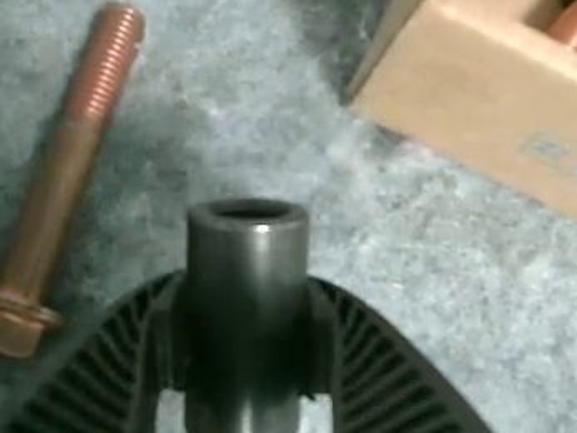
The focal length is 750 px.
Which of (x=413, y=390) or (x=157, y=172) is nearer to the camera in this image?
(x=413, y=390)

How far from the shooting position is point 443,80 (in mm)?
133

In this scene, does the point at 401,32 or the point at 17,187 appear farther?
the point at 17,187

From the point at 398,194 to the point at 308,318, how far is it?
0.171 ft

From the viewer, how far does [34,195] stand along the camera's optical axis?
5.66 inches

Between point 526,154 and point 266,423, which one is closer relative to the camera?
point 266,423

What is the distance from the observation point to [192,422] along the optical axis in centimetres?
11.8

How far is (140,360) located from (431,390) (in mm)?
38

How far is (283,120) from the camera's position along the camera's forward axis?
0.526 feet

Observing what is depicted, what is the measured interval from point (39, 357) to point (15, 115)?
1.90 inches

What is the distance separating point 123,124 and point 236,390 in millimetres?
67

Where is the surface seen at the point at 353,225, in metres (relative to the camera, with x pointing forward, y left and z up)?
(0.158, -0.014, -0.002)

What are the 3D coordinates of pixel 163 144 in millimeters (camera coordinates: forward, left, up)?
(155, 26, 15)

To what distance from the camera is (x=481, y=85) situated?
5.11 inches

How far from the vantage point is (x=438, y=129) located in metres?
0.15

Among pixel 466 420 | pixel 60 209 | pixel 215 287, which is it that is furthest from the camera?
pixel 60 209

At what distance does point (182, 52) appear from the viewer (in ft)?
0.52

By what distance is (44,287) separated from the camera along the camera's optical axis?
0.14 m

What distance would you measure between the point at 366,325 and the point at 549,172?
6.2cm

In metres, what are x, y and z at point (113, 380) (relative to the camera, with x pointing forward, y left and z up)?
(0.098, 0.022, -0.021)

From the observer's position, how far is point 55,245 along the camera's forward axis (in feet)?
0.47

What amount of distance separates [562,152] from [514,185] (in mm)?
23

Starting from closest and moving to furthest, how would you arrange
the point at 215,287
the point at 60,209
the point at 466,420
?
the point at 466,420
the point at 215,287
the point at 60,209
